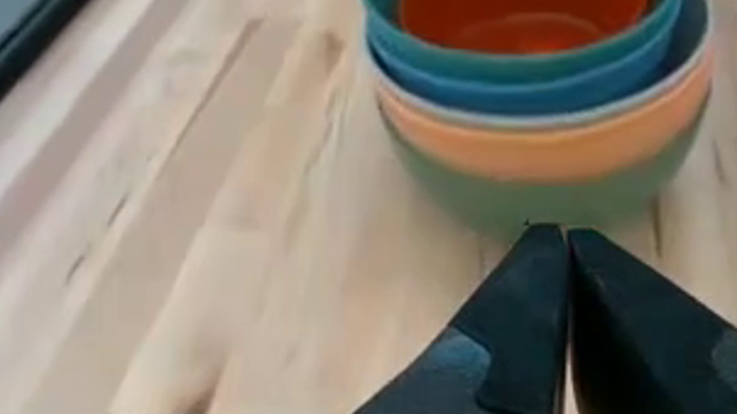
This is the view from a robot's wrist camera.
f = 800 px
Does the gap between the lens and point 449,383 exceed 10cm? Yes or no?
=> no
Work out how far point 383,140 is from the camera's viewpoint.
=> That's 48.0cm.
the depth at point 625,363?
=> Point 625,363 sits about 7.4cm away.
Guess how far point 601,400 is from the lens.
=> 8.5cm or so.
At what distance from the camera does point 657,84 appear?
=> The depth is 32.7cm.
